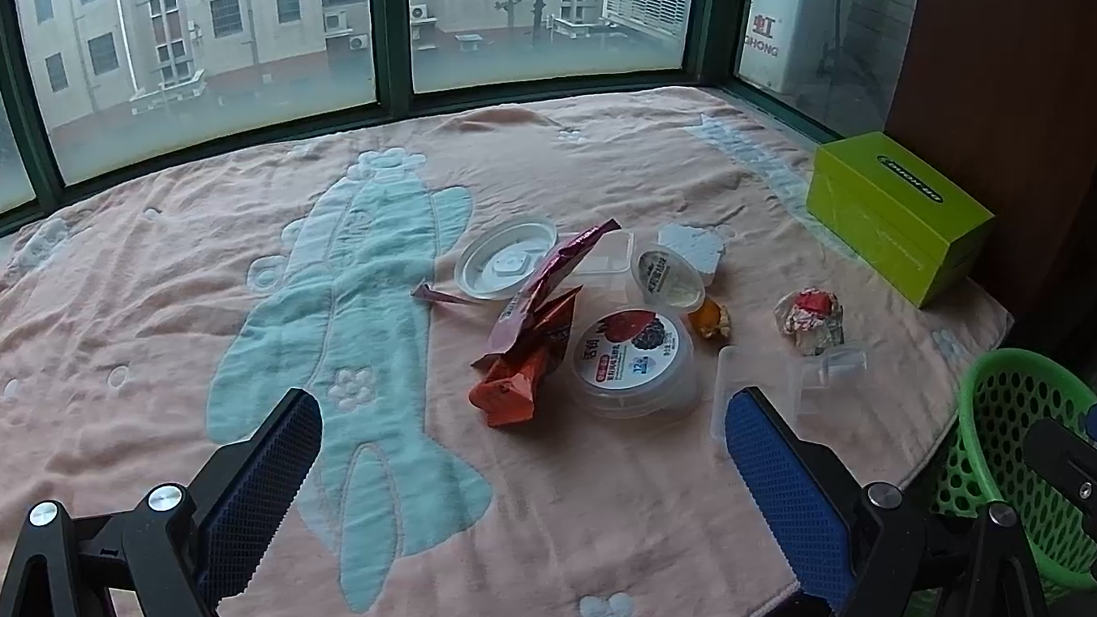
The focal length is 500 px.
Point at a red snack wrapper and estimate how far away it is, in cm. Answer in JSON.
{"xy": [518, 317], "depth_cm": 31.2}
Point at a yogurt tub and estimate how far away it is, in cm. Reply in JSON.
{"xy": [634, 358], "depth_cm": 32.3}
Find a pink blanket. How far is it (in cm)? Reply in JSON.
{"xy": [449, 563], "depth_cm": 23.9}
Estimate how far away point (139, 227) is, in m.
0.488
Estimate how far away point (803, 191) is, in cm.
58.9
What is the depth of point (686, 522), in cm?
25.8
